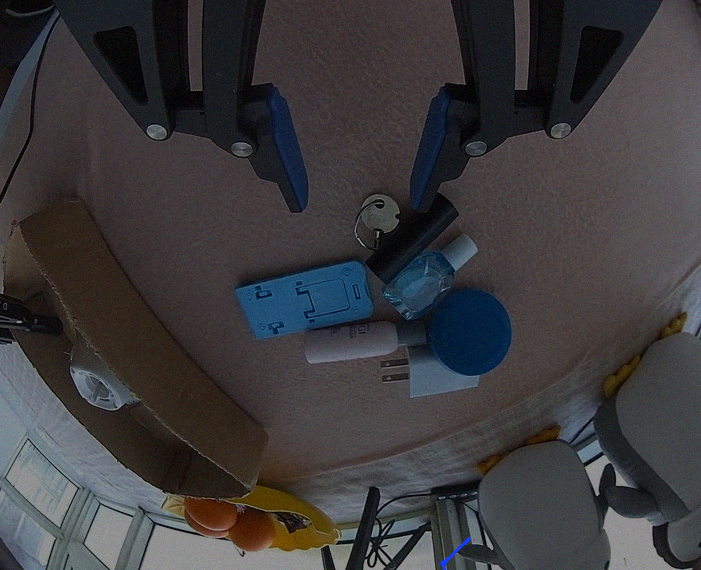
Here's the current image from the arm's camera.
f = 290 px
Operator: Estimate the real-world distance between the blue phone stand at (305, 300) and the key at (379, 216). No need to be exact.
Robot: 6 cm.
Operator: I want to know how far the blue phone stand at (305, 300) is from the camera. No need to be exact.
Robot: 17 cm.
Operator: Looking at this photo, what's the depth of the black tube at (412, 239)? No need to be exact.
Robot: 14 cm.
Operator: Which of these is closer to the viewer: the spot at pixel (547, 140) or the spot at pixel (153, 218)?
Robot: The spot at pixel (547, 140).
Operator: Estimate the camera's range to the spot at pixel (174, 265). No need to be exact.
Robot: 17 cm.
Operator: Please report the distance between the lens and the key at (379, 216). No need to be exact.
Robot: 15 cm.
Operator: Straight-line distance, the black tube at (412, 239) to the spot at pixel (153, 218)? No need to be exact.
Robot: 16 cm.
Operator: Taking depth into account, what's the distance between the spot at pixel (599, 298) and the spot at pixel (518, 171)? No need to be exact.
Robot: 13 cm.
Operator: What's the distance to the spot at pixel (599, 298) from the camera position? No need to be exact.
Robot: 16 cm.
